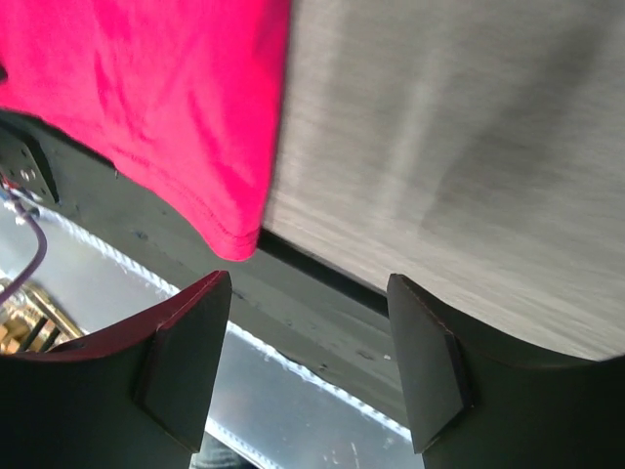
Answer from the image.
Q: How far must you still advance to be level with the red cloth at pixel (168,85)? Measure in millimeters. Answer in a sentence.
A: The forward offset of the red cloth at pixel (168,85) from the gripper's fingertips along the gripper's pointing direction is 76 mm.
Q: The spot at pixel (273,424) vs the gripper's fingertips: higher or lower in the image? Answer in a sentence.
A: The spot at pixel (273,424) is lower in the image.
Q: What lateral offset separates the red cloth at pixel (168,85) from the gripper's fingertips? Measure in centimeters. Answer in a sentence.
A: The horizontal offset in the image from the tool tip to the red cloth at pixel (168,85) is 6.2 cm to the left.
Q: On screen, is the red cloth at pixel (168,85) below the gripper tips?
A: No.
